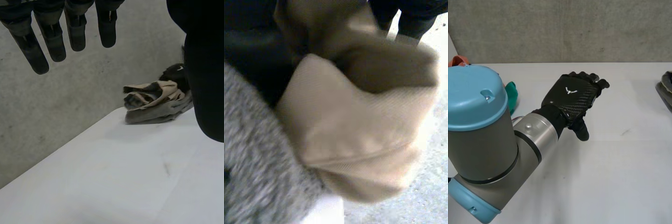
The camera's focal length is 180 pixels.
pixel (358, 206) depth value (centimetres): 52.2
measured depth of pixel (396, 204) (centimetres): 51.6
depth of pixel (422, 214) (centimetres): 51.7
line length pixel (358, 206) to pixel (428, 174) (centimetres): 21.0
depth of pixel (434, 169) (centimetres): 50.7
